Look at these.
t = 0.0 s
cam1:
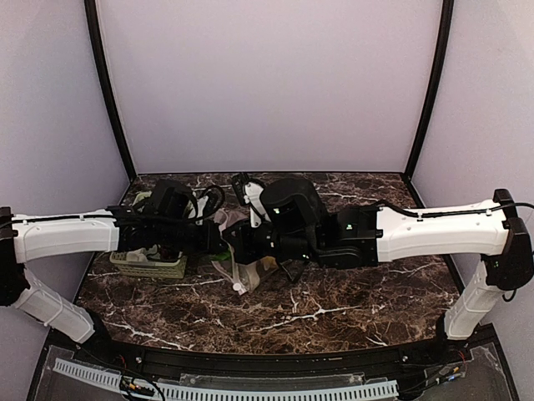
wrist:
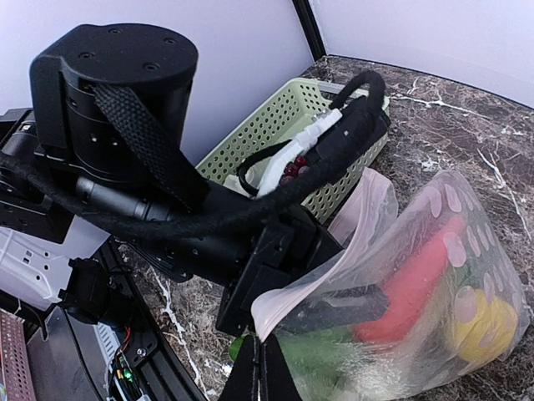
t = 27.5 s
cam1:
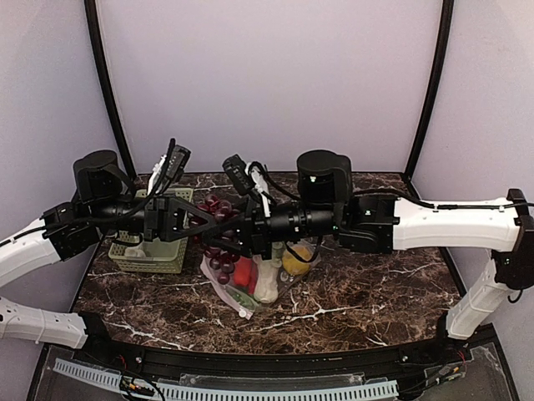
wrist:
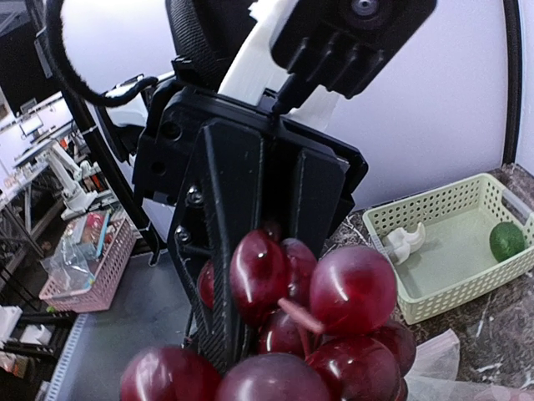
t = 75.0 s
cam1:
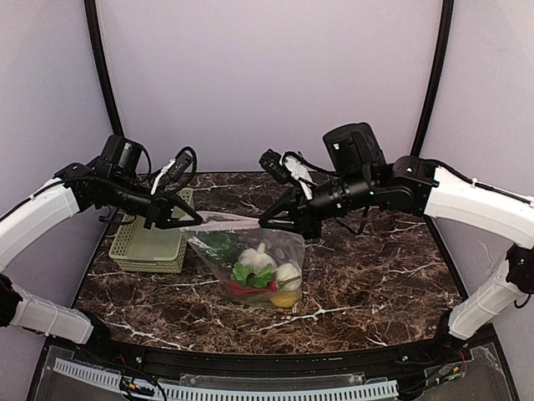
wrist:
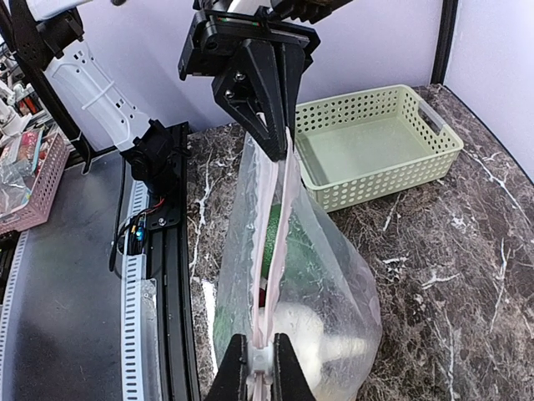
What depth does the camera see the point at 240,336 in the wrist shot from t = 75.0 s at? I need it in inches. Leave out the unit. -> 3.5
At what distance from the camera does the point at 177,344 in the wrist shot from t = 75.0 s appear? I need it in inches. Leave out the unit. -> 14.6
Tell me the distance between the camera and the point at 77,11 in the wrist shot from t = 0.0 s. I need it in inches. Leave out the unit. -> 13.8
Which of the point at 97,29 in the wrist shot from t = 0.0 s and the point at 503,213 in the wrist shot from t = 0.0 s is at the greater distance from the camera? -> point at 503,213 in the wrist shot from t = 0.0 s
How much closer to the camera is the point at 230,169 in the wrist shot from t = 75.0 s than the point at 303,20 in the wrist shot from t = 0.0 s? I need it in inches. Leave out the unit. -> 3.6
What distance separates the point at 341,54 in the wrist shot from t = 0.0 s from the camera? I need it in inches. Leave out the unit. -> 26.9
